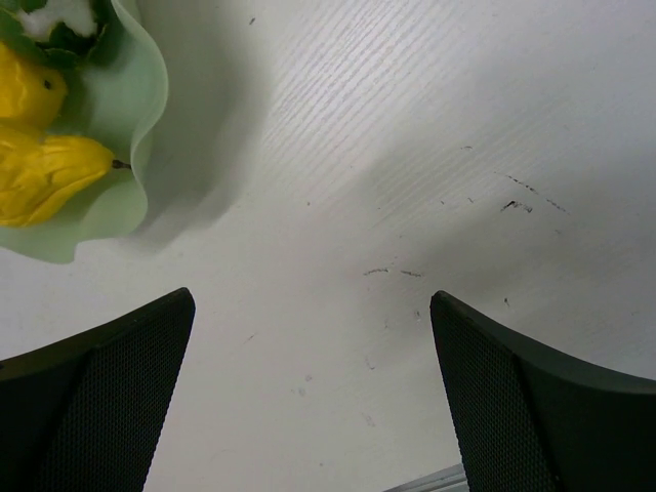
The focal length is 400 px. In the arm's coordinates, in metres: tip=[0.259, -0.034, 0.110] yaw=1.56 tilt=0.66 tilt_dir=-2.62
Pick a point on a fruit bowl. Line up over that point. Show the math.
Fruit bowl: pixel (115, 105)
Going straight down, the gripper lands at: (378, 230)
Gap right in the picture ≈ -0.186 m
Gap up in the picture ≈ 0.069 m
Picture right, in the arm's axes = (cos(yaw), sin(yaw)) = (cos(1.56), sin(1.56)) = (0.011, 1.000)
Picture up, in the arm's axes = (-sin(yaw), cos(yaw)) = (-1.000, 0.011)
Move = gap right × picture right + gap up × picture up = -0.186 × (0.011, 1.000) + 0.069 × (-1.000, 0.011) = (-0.071, -0.185) m
Goal = tip + move = (0.259, -0.034) + (-0.071, -0.185) = (0.188, -0.219) m
Length of the move = √((-0.071)² + (-0.185)²) = 0.198 m
Lined up to begin with (within 0.02 m)? 0.198 ≥ 0.02, so no
